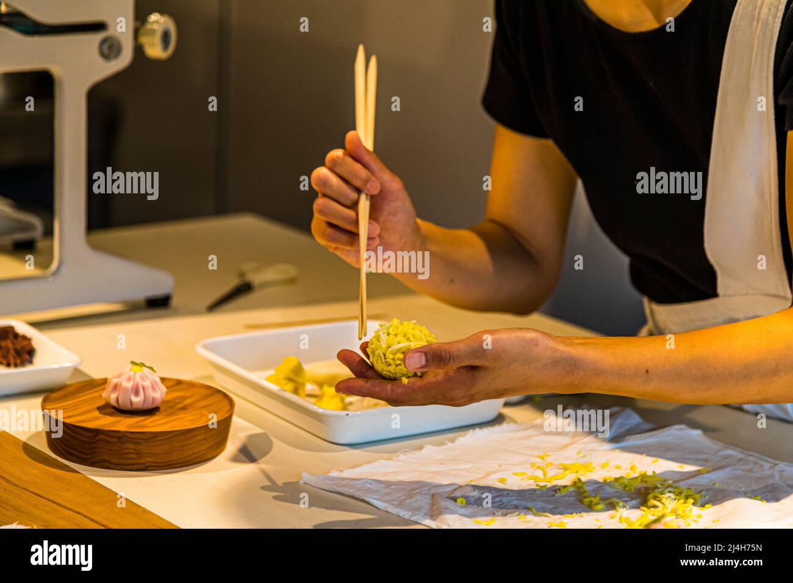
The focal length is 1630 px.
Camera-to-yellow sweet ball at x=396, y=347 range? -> 1.17 meters.
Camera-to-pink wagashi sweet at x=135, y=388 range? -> 1.21 meters.
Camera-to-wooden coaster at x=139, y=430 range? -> 1.18 meters.
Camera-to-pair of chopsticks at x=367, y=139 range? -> 1.25 meters.
